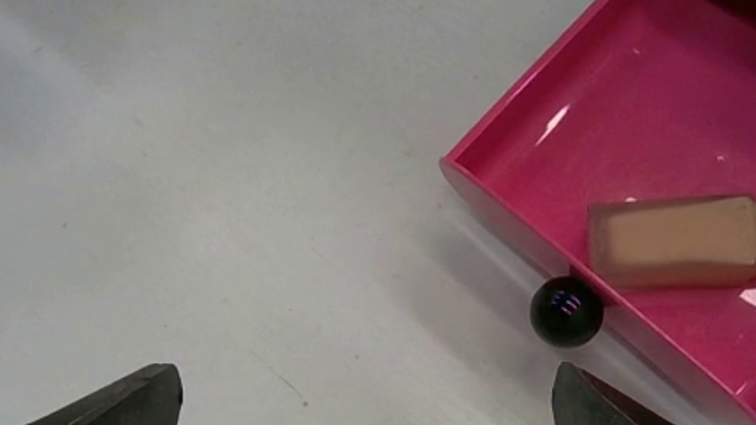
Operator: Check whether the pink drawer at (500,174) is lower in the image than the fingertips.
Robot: no
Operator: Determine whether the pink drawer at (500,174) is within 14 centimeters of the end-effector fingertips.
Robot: no
